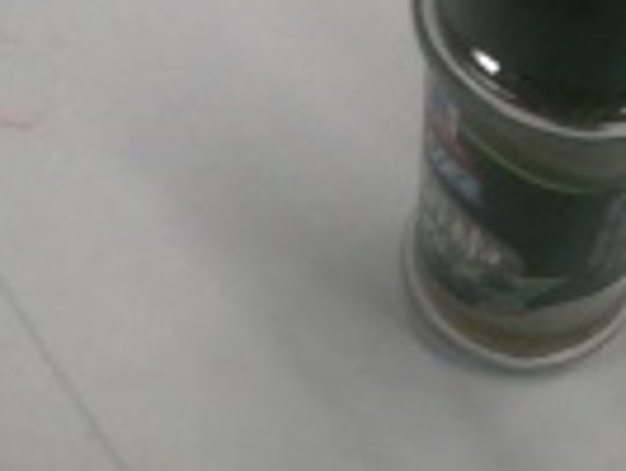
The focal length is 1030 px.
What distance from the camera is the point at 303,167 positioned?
8.30 inches

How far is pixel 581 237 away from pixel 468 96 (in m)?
0.03

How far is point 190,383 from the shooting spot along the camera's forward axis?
7.42 inches

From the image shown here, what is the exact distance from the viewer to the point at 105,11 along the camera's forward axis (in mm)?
235

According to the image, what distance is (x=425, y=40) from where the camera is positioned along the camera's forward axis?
0.13 metres

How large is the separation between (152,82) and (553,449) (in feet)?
0.37

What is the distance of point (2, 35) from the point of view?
0.23 meters

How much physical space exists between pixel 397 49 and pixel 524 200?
0.304 ft

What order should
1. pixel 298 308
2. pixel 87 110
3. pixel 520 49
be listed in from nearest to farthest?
pixel 520 49, pixel 298 308, pixel 87 110

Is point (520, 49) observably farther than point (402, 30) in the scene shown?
No

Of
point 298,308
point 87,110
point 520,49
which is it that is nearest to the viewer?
point 520,49

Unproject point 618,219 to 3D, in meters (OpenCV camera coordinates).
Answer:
(0.042, -0.002, 0.145)

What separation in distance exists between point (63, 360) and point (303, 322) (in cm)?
4.6

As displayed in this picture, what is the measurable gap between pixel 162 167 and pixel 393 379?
66 mm

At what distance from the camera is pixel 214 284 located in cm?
19.8

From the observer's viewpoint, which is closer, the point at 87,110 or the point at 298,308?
the point at 298,308

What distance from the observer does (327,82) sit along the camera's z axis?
221 mm

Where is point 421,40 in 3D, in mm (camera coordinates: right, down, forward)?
(14, -25, 133)

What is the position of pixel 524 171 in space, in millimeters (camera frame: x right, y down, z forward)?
(27, -8, 134)

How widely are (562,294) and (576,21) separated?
60 mm

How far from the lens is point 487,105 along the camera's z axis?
12.7 centimetres

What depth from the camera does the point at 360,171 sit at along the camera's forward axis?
210 mm

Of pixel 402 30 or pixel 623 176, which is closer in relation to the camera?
pixel 623 176
